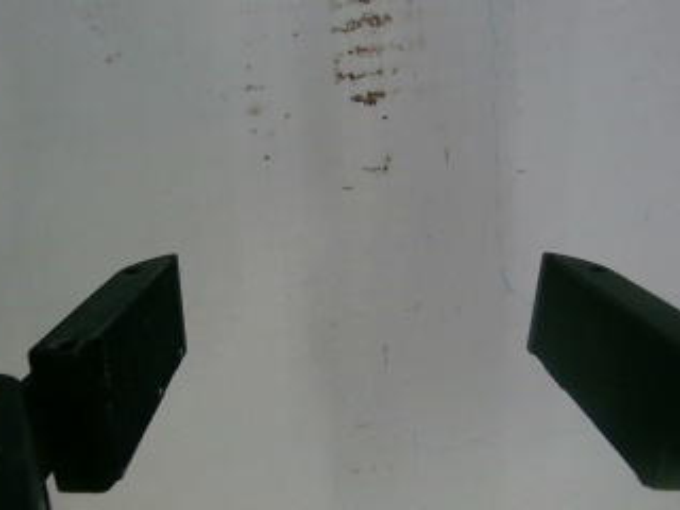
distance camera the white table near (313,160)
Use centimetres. Approximately 21.9 cm.
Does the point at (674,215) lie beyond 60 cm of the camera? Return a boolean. False
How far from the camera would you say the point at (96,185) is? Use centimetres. Approximately 20.8 cm.
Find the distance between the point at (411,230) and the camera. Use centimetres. Approximately 23.1 cm.
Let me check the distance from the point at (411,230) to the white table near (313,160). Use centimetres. Approximately 5.9 cm.
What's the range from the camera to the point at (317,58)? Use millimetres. Approximately 212 mm.
